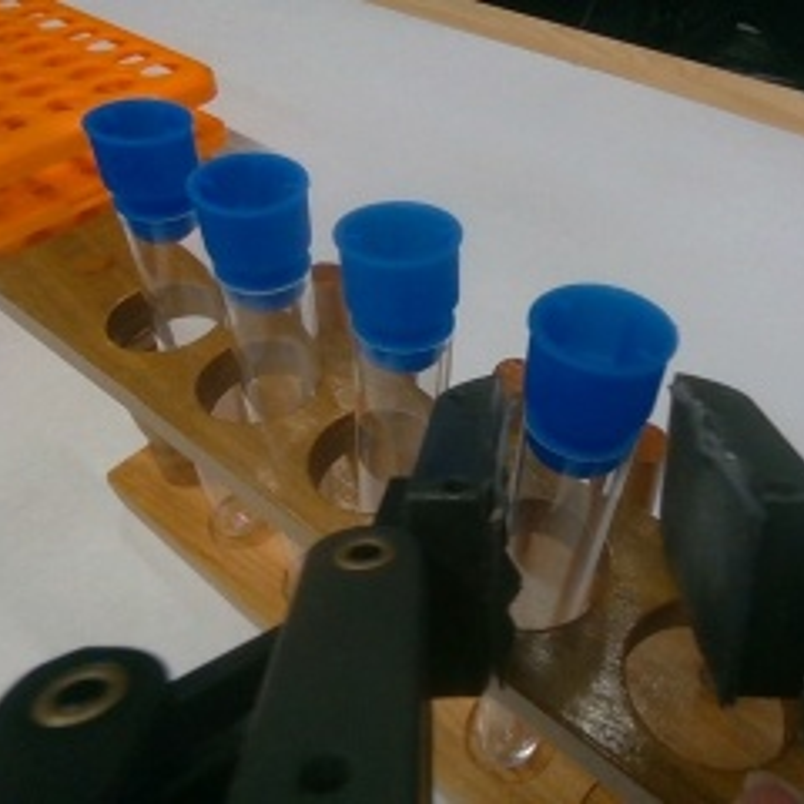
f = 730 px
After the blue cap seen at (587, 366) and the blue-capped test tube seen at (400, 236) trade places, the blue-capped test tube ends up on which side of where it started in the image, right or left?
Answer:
Right.
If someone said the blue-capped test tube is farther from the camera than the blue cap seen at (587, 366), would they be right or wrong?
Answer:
Right.
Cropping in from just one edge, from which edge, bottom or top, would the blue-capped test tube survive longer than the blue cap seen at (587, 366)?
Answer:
Bottom.
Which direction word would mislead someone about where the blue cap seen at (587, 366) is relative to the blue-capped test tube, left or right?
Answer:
Left.
